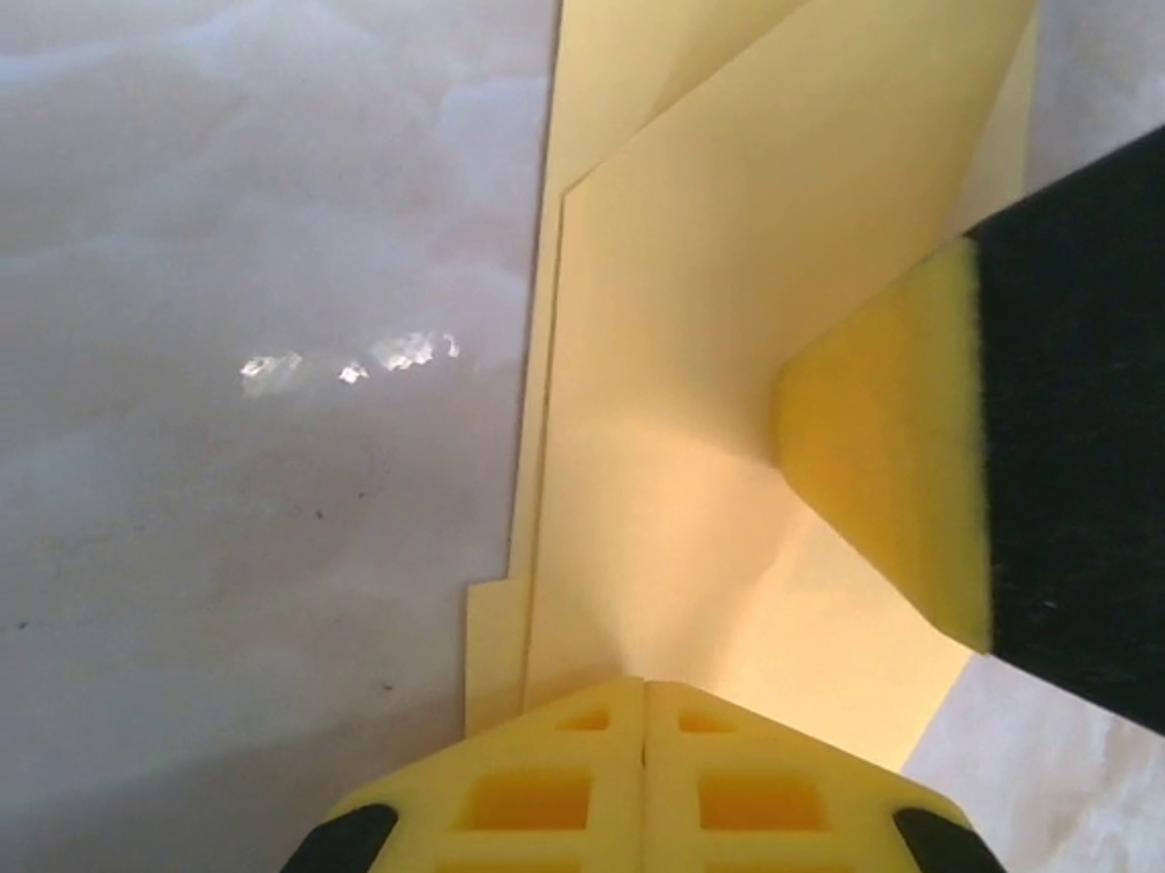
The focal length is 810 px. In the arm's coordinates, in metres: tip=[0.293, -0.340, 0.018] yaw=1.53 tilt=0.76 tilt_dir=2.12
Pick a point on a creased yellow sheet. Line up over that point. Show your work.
Creased yellow sheet: pixel (804, 172)
Where the gripper would land: (626, 711)
Offset right in the picture ≈ 0.028 m
Offset up in the picture ≈ 0.068 m
Picture right, in the arm's axes = (cos(yaw), sin(yaw)) = (cos(1.53), sin(1.53)) = (0.041, 0.999)
Picture up, in the arm's axes = (-sin(yaw), cos(yaw)) = (-0.999, 0.041)
Move = offset right * picture right + offset up * picture up = 0.028 * (0.041, 0.999) + 0.068 * (-0.999, 0.041) = (-0.067, 0.031) m
Goal = tip + move = (0.293, -0.340) + (-0.067, 0.031) = (0.226, -0.309) m
Distance to move = sqrt((-0.067)^2 + 0.031^2) = 0.074 m
Lined up to begin with (within 0.02 m)? 0.074 >= 0.02, so no
